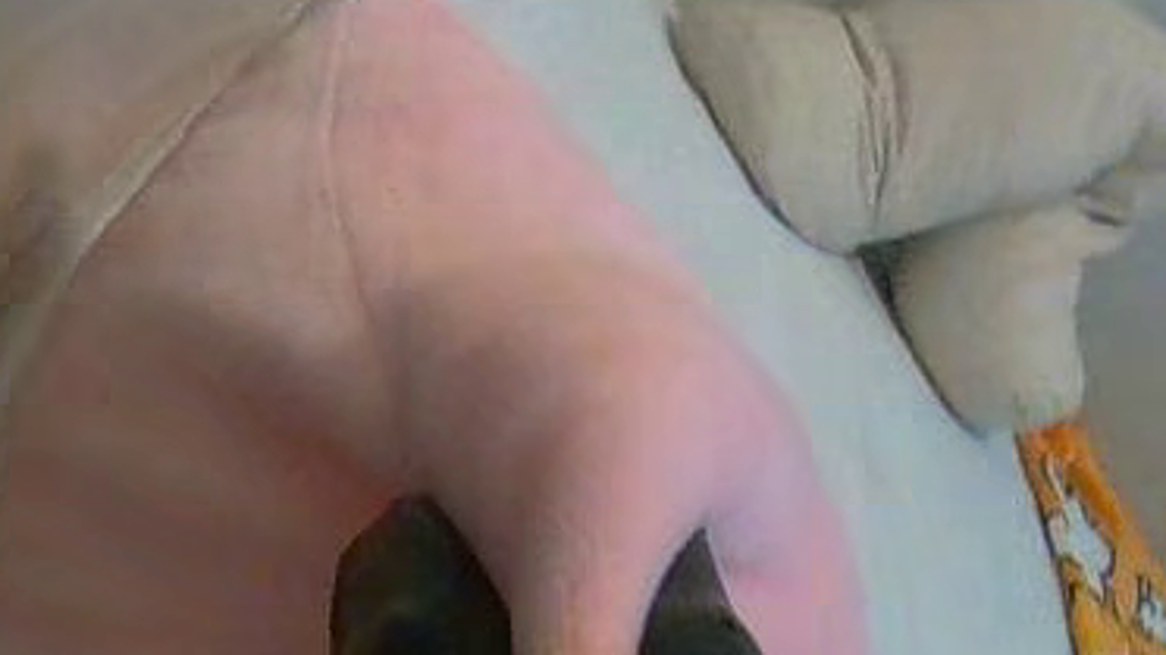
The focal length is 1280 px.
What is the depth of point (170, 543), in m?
0.124
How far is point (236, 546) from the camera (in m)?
0.119
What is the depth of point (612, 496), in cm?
7.3
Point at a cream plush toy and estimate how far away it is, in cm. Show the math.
Pixel: (998, 117)
Opposite edges: (836, 249), (1117, 0)
Apparent size = √((1117 − 836)² + (249 − 0)²) = 375 px
Real size ≈ 28.5 cm
Depth = focal length × real size / apparent size = 1280 × 28.5 / 375 = 97.3 cm
